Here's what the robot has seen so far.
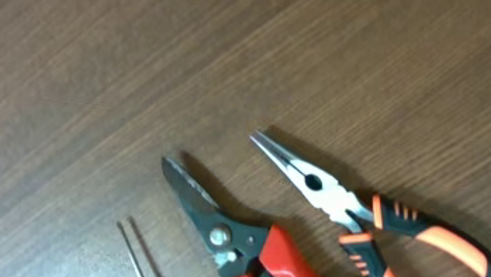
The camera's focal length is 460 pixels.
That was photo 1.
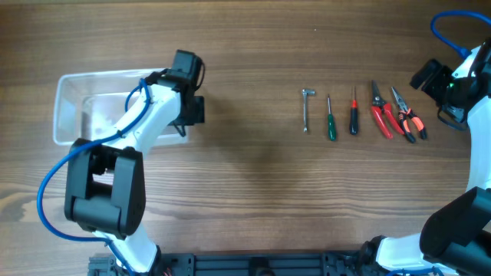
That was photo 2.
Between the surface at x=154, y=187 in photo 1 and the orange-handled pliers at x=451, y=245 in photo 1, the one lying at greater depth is the surface at x=154, y=187 in photo 1.
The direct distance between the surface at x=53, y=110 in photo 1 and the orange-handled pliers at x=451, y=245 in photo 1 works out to 0.27 m.
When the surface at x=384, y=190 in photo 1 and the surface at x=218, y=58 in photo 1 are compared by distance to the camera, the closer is the surface at x=384, y=190 in photo 1.
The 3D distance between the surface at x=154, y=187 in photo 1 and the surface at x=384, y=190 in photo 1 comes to 0.14 m.
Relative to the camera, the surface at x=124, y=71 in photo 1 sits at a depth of 0.31 m.
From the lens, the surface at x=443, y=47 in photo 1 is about 0.24 m away.
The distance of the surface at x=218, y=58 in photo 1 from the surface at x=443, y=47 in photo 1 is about 0.13 m.
